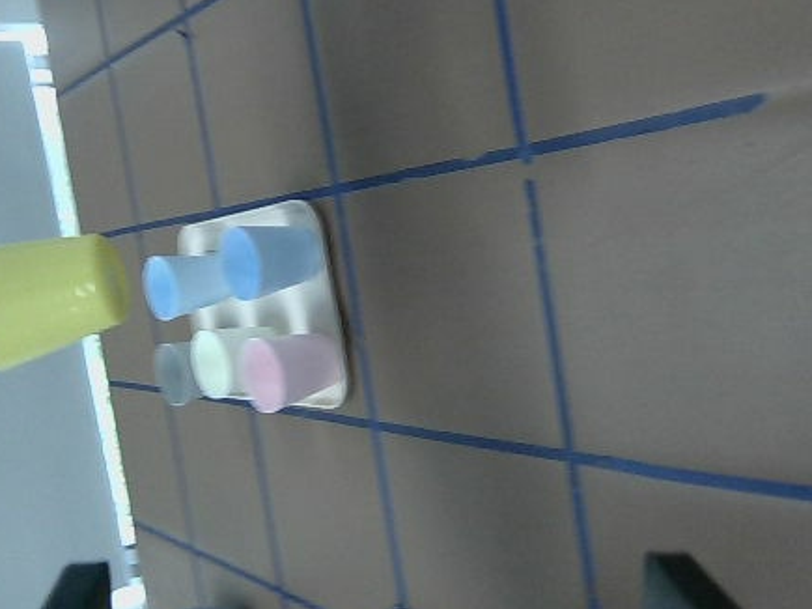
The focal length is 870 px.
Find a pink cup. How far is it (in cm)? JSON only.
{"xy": [286, 368], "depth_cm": 84.5}
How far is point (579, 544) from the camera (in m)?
0.680
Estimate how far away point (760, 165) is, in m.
0.519
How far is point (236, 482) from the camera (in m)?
1.134
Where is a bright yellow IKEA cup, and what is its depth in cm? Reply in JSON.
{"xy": [32, 297], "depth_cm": 59.9}
